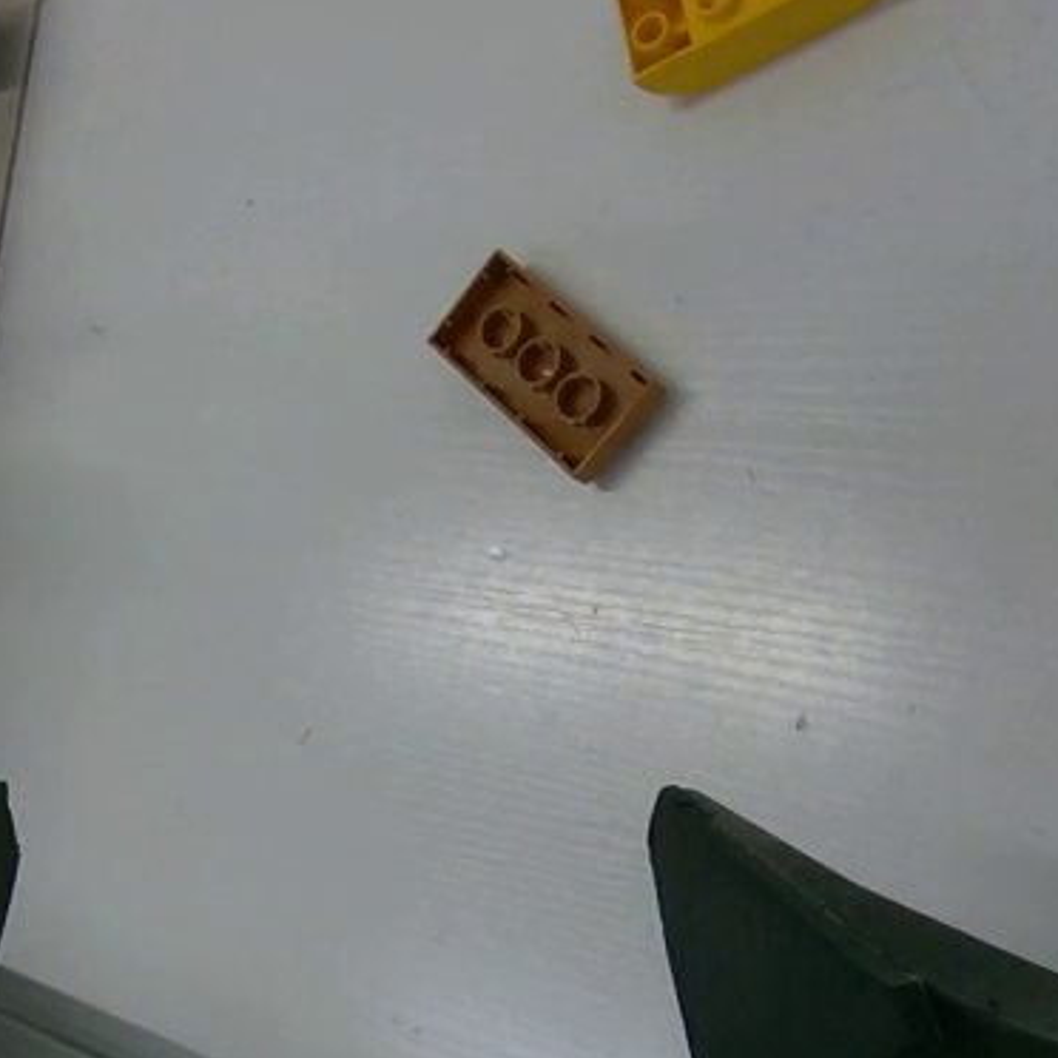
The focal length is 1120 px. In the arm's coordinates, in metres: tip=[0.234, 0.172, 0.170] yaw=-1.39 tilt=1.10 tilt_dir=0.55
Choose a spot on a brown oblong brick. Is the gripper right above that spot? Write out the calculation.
Brown oblong brick: at (547, 365)
Going straight down, the gripper lands at: (713, 804)
Gap right in the image ~ -0.038 m
Gap up in the image ~ 0.117 m
Image right, in the arm's axes = (cos(yaw), sin(yaw)) = (cos(-1.39), sin(-1.39)) = (0.180, -0.984)
Image up, in the arm's axes = (-sin(yaw), cos(yaw)) = (0.984, 0.180)
Move = gap right * image right + gap up * image up = -0.038 * (0.180, -0.984) + 0.117 * (0.984, 0.180) = (0.108, 0.058) m
Goal = tip + move = (0.234, 0.172) + (0.108, 0.058) = (0.342, 0.230) m
Distance to move = sqrt(0.108**2 + 0.058**2) = 0.123 m
Lined up (within 0.02 m)? 0.123 >= 0.02, so no
